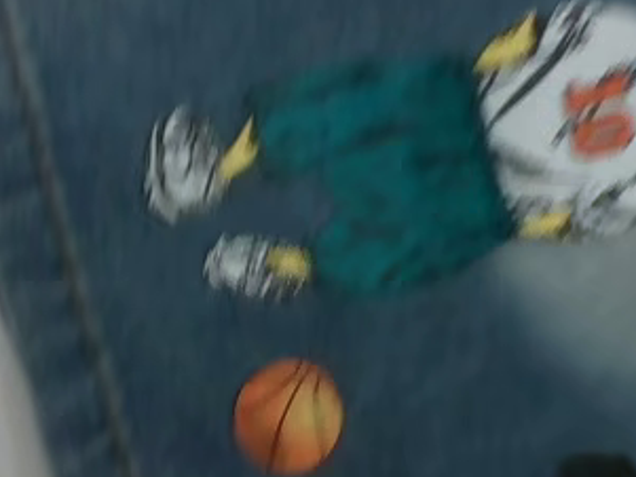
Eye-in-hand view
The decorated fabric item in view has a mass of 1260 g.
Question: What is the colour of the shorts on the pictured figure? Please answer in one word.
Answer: Teal

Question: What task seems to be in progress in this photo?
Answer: The task appears to involve handling or inspecting a decorated piece of denim.

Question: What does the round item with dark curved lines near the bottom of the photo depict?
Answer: A basketball

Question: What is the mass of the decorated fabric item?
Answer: The decorated fabric item has a mass of 1260 g.

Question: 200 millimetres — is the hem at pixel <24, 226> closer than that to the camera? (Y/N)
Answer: N.

